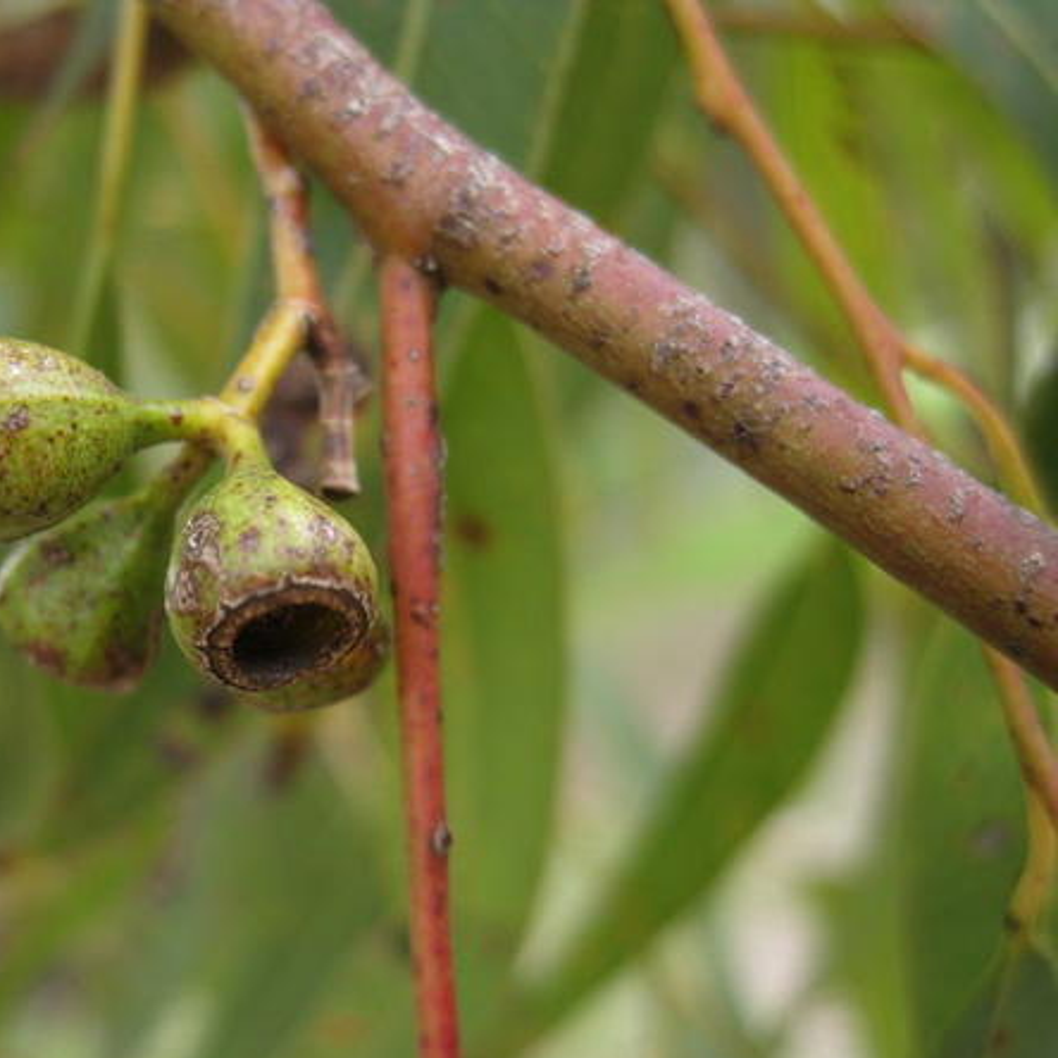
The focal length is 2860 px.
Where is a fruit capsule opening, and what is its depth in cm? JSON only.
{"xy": [284, 635], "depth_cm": 10.8}
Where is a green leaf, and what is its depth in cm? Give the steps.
Pixel: (501, 635)
Edge pixels: (501, 315), (501, 978)
Size in pixels = 978 - 315 = 663 px
Real size: about 4.1 cm
Depth = focal length * real size / size in pixels = 2860 * 4.1 / 663 = 17.7 cm
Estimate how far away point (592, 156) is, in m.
0.176
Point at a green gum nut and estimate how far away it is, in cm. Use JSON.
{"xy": [275, 594], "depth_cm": 10.3}
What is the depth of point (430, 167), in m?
0.115
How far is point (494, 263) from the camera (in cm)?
11.3
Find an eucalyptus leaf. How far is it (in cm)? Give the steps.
Pixel: (720, 780)
Edge pixels: (544, 1028), (854, 575)
Size in pixels = sqrt((854 - 544)^2 + (1028 - 575)^2) = 549 px
Real size: about 3.5 cm
Depth = focal length * real size / size in pixels = 2860 * 3.5 / 549 = 18.2 cm
